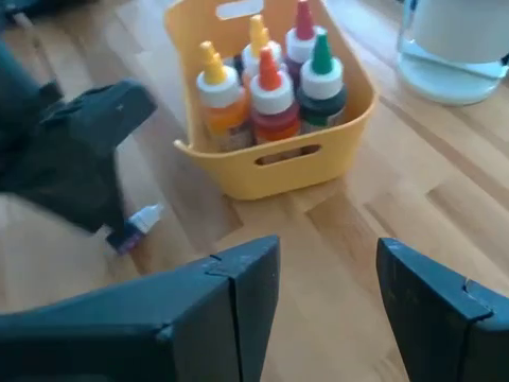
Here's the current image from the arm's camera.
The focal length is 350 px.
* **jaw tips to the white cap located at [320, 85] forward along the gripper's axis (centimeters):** 14.0
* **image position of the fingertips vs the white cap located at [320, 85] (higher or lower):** lower
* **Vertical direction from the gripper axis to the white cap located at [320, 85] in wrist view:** up
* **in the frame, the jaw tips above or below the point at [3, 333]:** above
